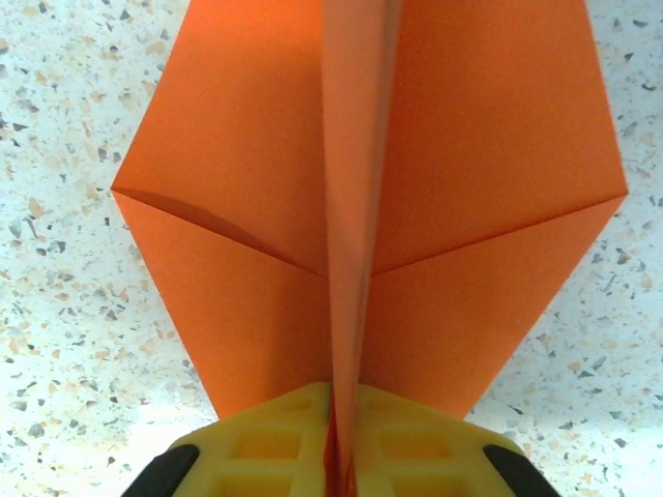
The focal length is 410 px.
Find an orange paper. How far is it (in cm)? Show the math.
Location: (436, 207)
Opposite edges: (139, 246), (587, 246)
Size in the image = 587 - 139 = 448 px
Physical size ≈ 9.4 cm
Depth = focal length · physical size / size in the image = 410 · 9.4 / 448 = 8.6 cm
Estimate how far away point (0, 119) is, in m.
0.086
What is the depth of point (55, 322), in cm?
9.2
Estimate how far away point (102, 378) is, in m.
0.094
